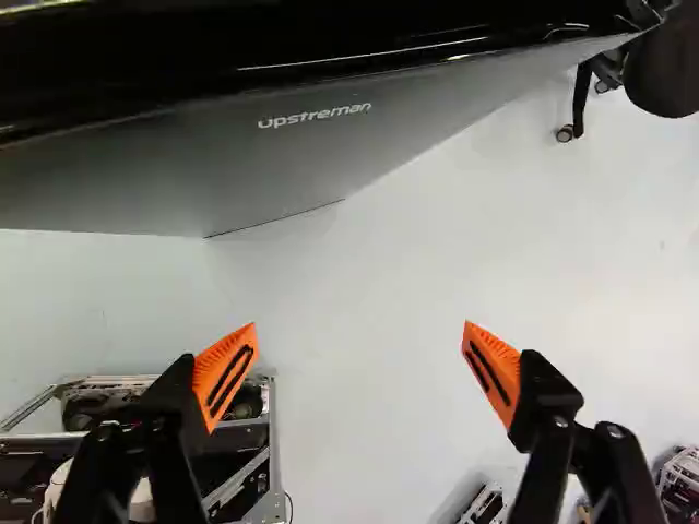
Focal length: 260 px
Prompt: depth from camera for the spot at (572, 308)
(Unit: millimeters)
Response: 1369 mm.

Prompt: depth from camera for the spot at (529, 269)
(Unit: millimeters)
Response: 1239 mm.

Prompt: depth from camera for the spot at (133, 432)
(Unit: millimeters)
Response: 102 mm.

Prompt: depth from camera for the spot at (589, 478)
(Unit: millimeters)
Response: 103 mm.

